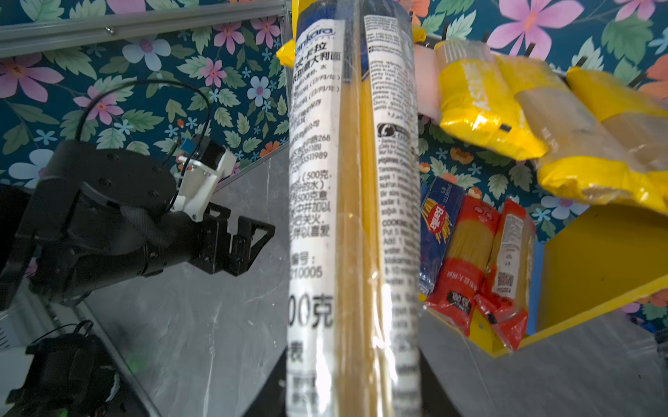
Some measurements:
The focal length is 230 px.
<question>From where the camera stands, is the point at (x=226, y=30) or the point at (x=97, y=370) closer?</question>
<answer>The point at (x=97, y=370)</answer>
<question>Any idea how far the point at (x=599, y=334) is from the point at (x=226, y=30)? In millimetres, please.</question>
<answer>Approx. 1130 millimetres</answer>
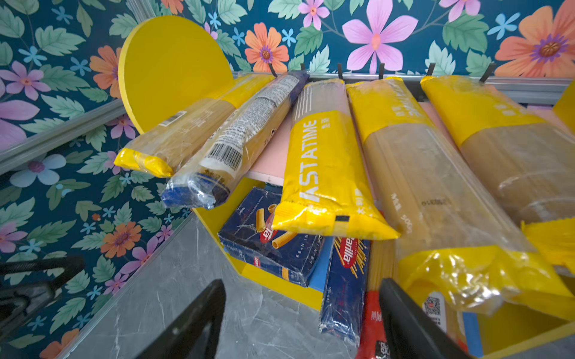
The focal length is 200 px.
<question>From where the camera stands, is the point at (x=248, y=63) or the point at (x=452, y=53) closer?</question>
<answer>The point at (x=452, y=53)</answer>
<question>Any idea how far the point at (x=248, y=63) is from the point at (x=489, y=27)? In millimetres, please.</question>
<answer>Approx. 482 millimetres</answer>
